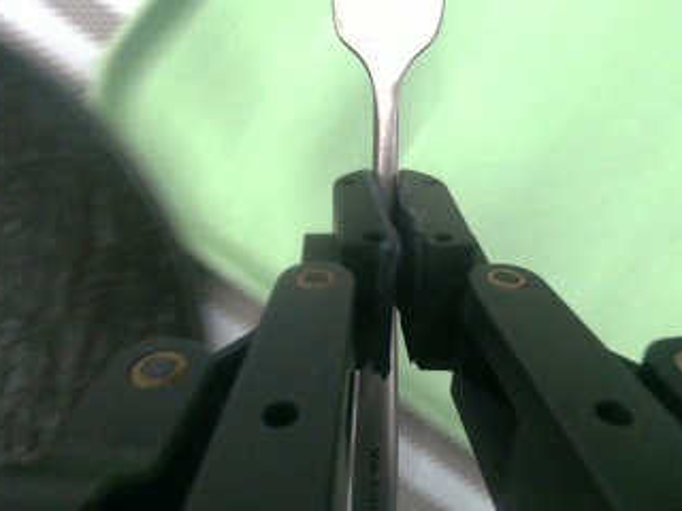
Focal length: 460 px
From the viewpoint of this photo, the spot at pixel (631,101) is 0.15 meters away.
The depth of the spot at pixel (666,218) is 0.16 meters.
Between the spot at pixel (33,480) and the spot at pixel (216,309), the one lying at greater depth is the spot at pixel (216,309).
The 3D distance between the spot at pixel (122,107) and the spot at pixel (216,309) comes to 0.07 meters.
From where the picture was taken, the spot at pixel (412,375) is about 0.16 meters away.
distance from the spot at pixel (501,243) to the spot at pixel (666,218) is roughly 0.06 meters
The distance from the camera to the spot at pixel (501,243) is 0.15 meters.
